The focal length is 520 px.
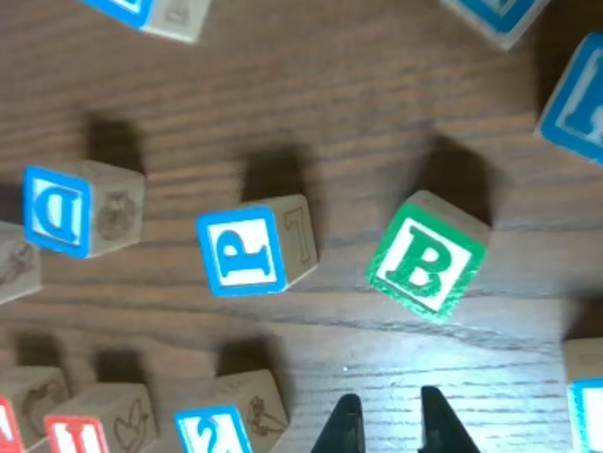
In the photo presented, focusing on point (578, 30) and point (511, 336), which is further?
point (511, 336)

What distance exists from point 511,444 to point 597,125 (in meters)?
0.125

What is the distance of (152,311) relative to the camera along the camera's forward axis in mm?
239

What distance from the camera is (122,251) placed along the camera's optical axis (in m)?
0.239

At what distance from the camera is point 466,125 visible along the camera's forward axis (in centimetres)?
17.2

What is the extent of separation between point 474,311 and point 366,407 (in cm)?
6.2

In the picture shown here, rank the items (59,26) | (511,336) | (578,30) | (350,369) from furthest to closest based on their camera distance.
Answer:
(59,26) → (350,369) → (511,336) → (578,30)

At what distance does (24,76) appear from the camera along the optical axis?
24.0 cm

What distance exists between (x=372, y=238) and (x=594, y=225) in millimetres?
78

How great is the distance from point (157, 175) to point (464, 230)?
0.132m

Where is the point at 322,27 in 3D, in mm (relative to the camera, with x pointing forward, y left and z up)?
(185, -8, 70)

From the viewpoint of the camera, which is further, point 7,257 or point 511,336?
point 7,257

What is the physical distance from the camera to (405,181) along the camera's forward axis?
0.183 m

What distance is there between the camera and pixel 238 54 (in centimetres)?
20.0

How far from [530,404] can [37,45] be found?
9.74 inches

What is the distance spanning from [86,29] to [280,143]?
95mm

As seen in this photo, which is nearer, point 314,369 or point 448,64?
point 448,64

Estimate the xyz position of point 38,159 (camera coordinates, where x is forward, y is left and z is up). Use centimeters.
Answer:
(24.6, 11.4, 2.9)

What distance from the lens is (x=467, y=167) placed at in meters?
0.174

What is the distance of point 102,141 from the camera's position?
0.231 m

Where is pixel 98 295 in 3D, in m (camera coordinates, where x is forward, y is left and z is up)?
(0.249, 0.091, -0.032)

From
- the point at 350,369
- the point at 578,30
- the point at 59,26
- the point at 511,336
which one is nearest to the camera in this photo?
the point at 578,30

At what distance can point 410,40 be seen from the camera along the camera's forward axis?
174 millimetres
